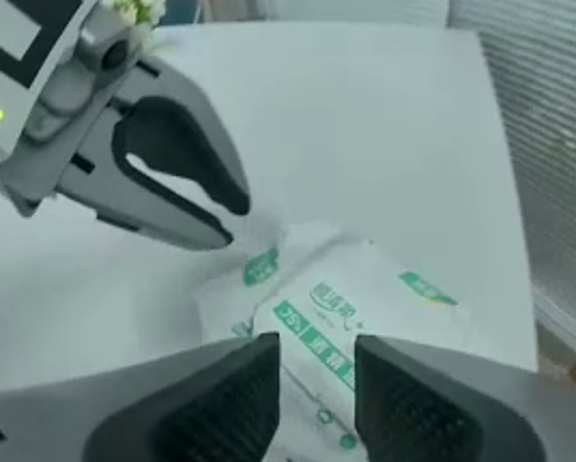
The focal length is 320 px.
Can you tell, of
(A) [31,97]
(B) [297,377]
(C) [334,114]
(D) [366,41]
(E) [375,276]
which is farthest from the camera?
(D) [366,41]

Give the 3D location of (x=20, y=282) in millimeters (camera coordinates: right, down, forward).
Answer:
(-269, 59, 282)

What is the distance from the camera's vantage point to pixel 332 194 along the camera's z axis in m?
0.30

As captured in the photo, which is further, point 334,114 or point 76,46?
point 334,114

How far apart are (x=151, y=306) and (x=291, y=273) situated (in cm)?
12.1

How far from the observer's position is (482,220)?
0.838ft

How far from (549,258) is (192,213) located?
1.00m

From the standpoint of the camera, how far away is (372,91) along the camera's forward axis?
0.44 meters

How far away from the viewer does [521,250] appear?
0.749 ft

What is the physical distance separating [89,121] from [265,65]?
0.49 m

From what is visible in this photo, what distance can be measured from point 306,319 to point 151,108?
0.15 metres

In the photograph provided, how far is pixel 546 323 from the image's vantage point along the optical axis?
0.87 m

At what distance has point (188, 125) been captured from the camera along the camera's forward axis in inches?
7.44

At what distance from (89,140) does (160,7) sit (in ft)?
2.62

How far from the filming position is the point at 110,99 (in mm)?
153

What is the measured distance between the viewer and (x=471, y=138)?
33.3 centimetres

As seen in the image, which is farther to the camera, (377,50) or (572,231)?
(572,231)

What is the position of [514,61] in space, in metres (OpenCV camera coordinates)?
(0.541, -0.395, 0.599)

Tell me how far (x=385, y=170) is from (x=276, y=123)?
167 millimetres

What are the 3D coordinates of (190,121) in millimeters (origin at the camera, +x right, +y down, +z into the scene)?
(-60, -66, 187)

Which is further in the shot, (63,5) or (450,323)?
(450,323)

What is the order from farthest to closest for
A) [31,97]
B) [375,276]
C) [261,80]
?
[261,80]
[375,276]
[31,97]

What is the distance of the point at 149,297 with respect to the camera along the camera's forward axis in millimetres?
256
